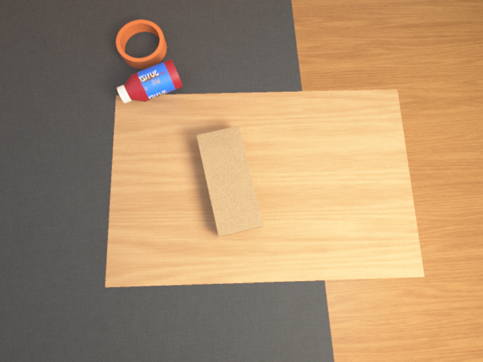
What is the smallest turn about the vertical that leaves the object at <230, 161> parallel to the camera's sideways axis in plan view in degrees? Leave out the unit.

77

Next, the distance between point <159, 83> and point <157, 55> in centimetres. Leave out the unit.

7.8

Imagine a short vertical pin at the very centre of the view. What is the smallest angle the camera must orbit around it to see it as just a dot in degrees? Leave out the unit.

12

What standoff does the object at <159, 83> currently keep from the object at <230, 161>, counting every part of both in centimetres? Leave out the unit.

10.5

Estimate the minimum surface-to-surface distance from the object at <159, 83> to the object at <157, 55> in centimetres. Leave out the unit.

2.3

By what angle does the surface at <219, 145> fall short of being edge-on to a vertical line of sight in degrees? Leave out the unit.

90

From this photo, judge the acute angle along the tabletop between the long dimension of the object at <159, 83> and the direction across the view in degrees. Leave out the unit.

25

